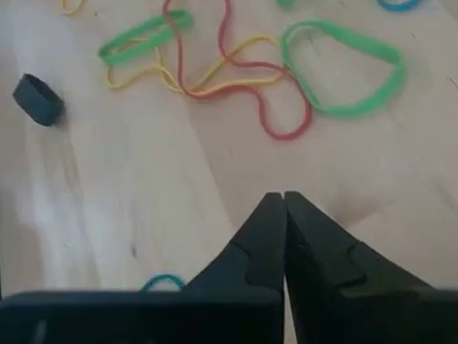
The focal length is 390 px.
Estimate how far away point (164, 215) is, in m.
0.22
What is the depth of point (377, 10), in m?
0.20
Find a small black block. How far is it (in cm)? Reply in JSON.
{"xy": [36, 97], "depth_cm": 29.2}
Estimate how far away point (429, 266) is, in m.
0.15
